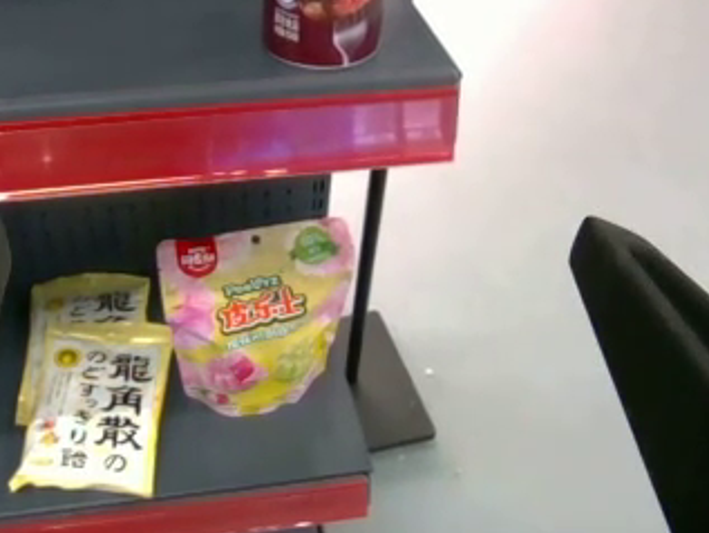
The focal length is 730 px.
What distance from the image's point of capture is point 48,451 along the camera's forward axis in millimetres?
657

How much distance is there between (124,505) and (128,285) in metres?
0.251

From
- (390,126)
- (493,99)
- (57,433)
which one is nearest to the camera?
(390,126)

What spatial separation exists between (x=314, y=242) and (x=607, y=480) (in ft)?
3.247

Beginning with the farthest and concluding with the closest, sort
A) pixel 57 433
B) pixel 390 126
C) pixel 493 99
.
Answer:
pixel 493 99, pixel 57 433, pixel 390 126

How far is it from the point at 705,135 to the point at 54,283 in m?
1.907

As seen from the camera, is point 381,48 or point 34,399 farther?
point 34,399

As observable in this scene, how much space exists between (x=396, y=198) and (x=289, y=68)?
4.742 ft

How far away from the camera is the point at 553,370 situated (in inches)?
61.29

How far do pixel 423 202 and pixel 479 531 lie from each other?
0.809 meters

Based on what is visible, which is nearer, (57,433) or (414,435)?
(57,433)

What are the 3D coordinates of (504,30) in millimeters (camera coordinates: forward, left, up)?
(2390, -451, 726)

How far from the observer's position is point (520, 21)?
2.441m

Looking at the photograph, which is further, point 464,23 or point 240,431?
point 464,23

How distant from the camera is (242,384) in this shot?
719 mm

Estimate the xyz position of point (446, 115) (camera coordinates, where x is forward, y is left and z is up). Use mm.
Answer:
(410, -48, 80)

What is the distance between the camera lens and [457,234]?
1.783 metres

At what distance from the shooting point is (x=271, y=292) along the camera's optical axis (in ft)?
2.152

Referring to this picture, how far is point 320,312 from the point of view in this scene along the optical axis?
0.693m

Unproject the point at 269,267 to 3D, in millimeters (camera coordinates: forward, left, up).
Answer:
(639, 74, -2)

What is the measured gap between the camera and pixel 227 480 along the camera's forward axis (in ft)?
2.292

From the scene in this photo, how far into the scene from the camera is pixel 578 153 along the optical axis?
204.7 centimetres

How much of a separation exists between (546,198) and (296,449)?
133.4 centimetres
